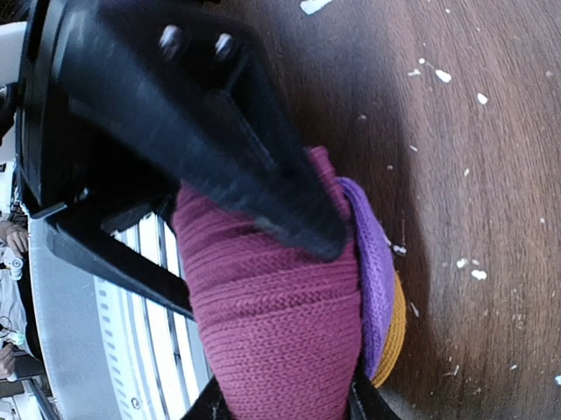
the roll at x=277, y=323 lateral displacement (cm; use signs: + is right)	-0.3
